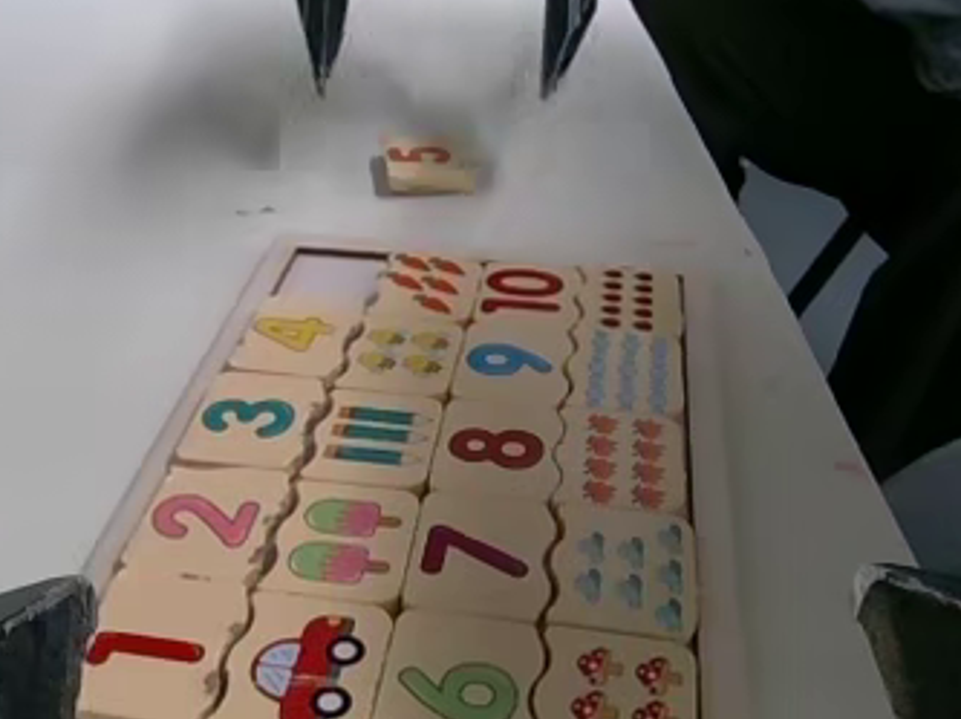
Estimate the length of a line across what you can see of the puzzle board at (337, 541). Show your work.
Actual span ≈ 12.8 cm
Endpoints: (111, 524), (730, 573)
Span in the image = √((730 - 111)² + (573 - 524)²) = 621 px
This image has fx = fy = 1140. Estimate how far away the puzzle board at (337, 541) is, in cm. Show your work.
Distance = focal length · actual span / span in the image = 1140 · 12.8 / 621 = 23.5 cm
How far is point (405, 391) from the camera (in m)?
0.276
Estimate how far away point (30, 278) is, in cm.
33.4
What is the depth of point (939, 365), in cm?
88.2
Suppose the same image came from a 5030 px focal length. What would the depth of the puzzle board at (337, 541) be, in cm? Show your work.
Distance = focal length · actual span / span in the image = 5030 · 12.8 / 621 = 103.7 cm
